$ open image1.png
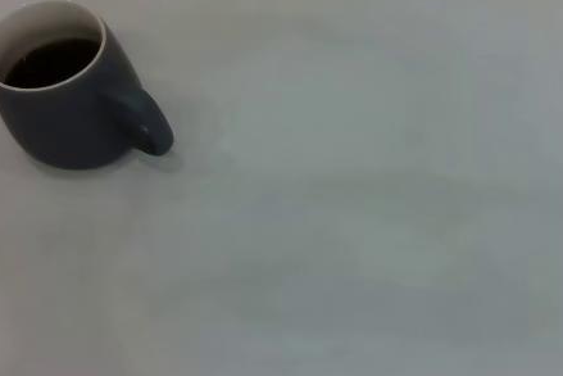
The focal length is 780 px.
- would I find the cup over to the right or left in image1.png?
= left
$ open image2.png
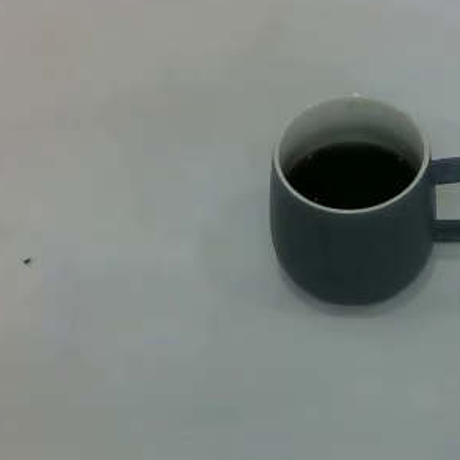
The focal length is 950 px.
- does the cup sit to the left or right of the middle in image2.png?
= right
